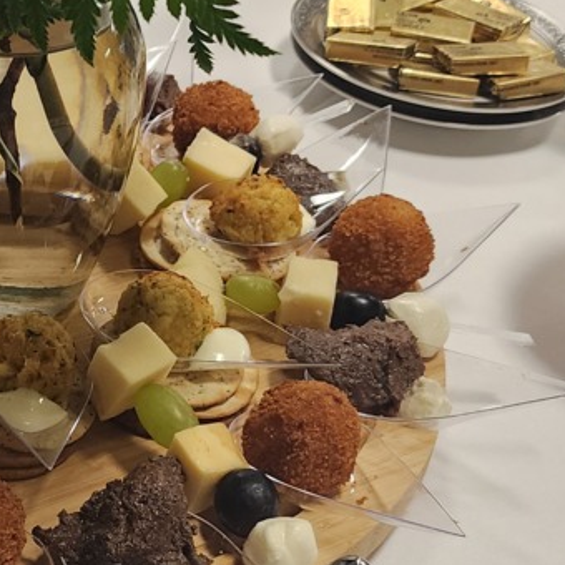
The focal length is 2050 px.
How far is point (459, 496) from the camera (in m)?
0.823
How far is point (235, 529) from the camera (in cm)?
76.5
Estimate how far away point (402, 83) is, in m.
1.036
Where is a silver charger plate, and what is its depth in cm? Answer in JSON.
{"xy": [439, 105], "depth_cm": 103.0}
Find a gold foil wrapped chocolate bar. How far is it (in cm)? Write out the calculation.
Position in the image: (484, 19)
Endpoints: (434, 4), (524, 32)
Span in the image = √((524 - 434)² + (32 - 4)²) = 94 px
Actual span ≈ 4.9 cm
Depth = focal length · actual span / span in the image = 2050 · 4.9 / 94 = 106.9 cm
